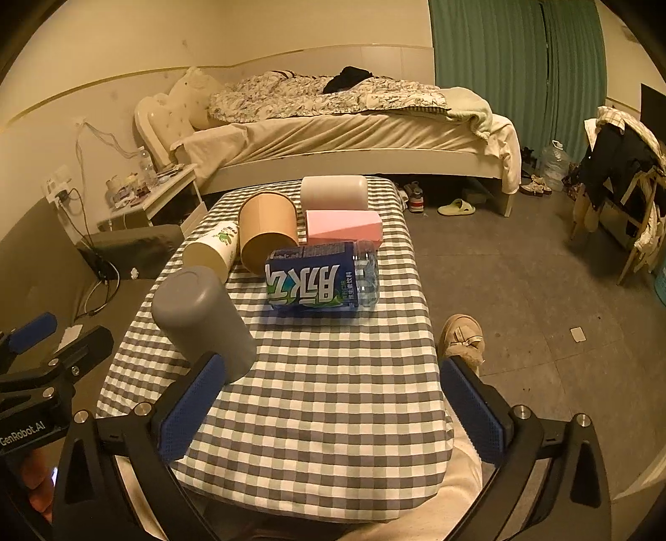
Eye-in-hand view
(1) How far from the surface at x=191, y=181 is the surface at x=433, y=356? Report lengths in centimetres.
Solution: about 140.6 cm
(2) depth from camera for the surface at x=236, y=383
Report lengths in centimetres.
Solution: about 22.1 cm
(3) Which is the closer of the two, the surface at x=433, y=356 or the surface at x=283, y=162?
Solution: the surface at x=433, y=356
